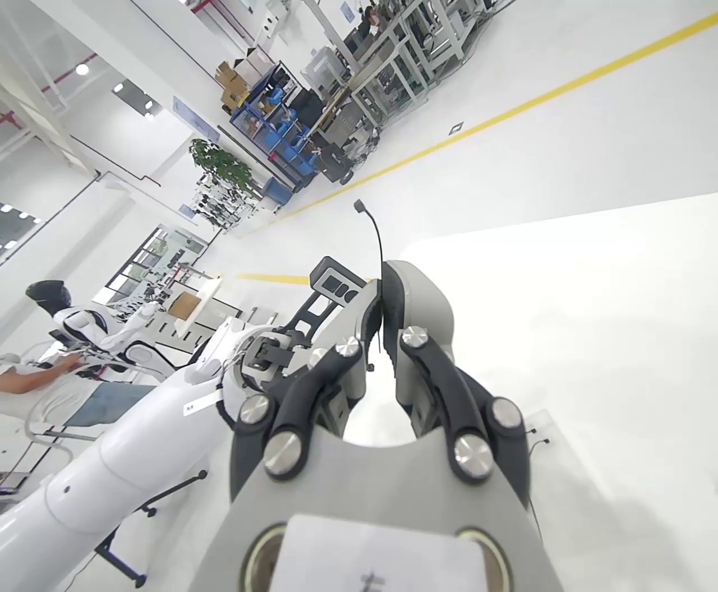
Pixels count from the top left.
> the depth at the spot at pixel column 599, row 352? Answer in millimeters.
284 mm
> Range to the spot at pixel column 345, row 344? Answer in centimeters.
8.7 cm
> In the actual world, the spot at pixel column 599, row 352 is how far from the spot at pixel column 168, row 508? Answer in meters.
3.174 m
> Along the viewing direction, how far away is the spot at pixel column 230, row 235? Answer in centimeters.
615.4 cm
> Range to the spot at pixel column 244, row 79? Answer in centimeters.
410.1 cm
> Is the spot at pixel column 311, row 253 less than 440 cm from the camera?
yep
